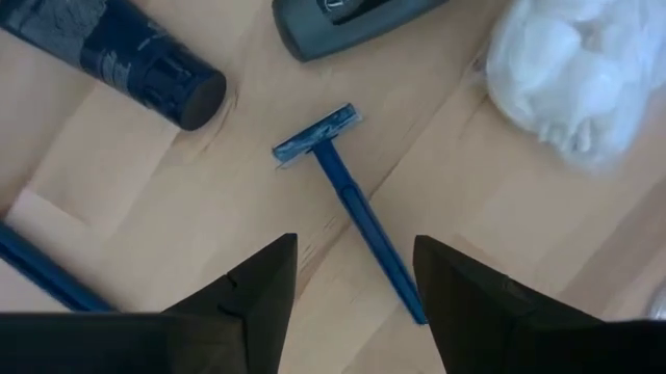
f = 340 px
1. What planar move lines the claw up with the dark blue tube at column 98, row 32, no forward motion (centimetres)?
left 10.1 cm and up 6.7 cm
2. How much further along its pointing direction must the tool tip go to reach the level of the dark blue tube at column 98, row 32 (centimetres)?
4.7 cm
